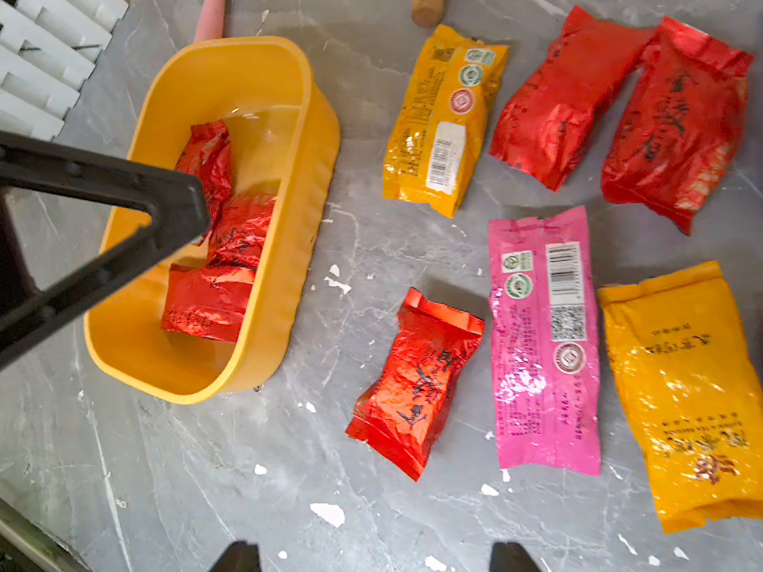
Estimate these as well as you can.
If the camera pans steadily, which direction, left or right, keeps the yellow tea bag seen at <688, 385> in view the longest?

right

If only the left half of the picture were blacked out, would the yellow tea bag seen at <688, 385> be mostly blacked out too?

no

